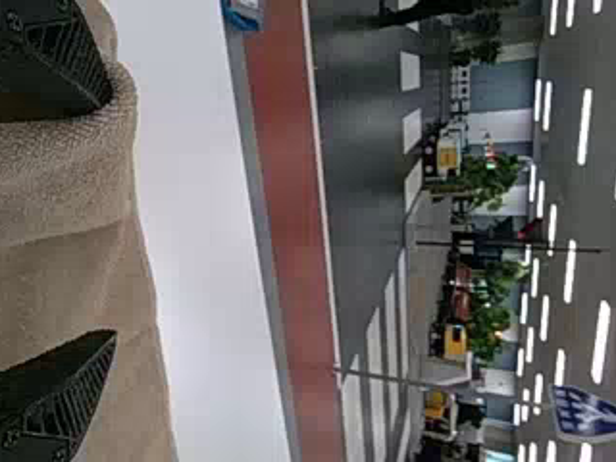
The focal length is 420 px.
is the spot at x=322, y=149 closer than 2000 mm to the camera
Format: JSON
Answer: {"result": false}
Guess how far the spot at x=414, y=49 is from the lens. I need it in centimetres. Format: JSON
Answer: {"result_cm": 706.9}
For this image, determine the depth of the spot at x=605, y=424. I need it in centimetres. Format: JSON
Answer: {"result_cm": 263.8}
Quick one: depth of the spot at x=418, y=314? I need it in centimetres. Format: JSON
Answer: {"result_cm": 795.3}
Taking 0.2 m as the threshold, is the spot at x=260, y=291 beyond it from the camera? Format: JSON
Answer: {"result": true}
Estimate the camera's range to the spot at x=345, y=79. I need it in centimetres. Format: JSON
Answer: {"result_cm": 366.3}
